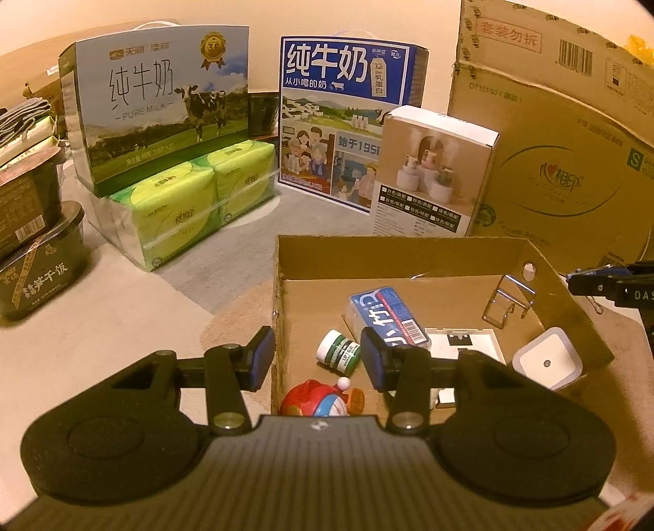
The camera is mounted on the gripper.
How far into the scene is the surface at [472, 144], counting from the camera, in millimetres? 279 mm
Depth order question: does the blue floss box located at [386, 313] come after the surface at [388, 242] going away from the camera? no
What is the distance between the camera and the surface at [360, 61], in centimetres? 36.6 cm
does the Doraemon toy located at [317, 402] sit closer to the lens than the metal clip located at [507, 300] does yes
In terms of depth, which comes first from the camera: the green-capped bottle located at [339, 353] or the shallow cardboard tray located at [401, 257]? the green-capped bottle
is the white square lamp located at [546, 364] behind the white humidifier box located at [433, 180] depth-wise no
